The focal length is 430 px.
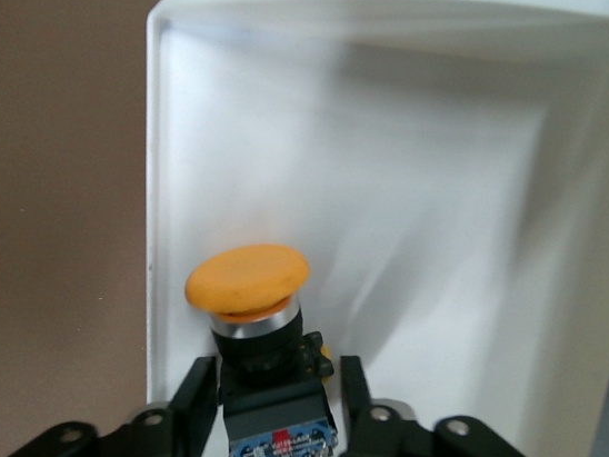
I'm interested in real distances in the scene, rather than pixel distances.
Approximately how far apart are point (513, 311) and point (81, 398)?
1.281ft

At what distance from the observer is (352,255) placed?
0.156m

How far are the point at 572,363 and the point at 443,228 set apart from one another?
0.203ft

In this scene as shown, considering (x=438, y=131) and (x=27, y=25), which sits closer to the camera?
(x=438, y=131)

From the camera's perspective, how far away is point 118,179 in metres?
0.349

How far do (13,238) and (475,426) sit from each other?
1.226ft

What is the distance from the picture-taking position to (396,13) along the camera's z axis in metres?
0.097

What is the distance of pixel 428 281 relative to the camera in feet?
0.525

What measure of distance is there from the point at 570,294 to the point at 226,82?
134 mm

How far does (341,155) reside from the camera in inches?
5.64

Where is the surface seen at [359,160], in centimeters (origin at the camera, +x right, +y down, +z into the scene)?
(1.8, -2.3, 14.4)

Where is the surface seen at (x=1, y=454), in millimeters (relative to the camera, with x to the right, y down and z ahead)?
(-281, 210, 401)

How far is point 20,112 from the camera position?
0.327m

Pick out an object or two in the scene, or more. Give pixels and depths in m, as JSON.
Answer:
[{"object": "yellow-capped push button", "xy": [250, 286], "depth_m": 0.132}, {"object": "pulled-out white tray drawer", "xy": [415, 175], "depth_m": 0.147}]

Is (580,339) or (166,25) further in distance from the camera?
(580,339)

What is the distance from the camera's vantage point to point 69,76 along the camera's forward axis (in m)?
0.324

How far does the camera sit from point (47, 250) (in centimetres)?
35.6

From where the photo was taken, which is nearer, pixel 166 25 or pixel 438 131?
pixel 166 25
